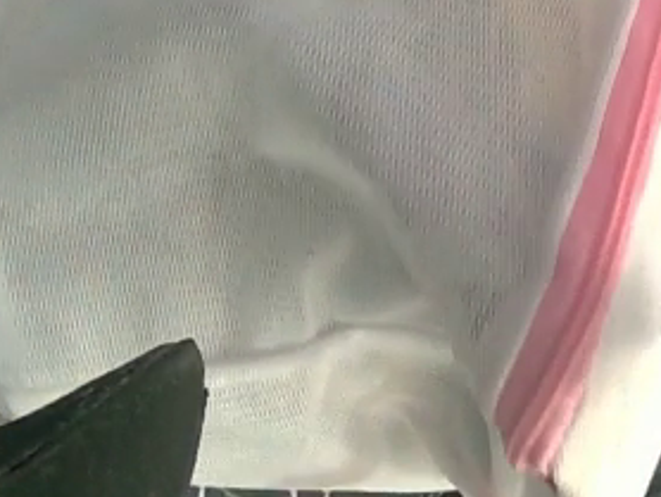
the point at (86, 43) camera depth:
179 mm.
distance camera to the point at (643, 32):
141 mm.
depth to the point at (124, 103):
176 mm.
lens-to-point at (241, 250) distance:
177 mm.
the point at (170, 177) depth:
176 mm.
farthest of the point at (588, 134) and the point at (146, 51):
The point at (146, 51).
3D distance between the point at (241, 250) and the point at (124, 103):
34 mm.
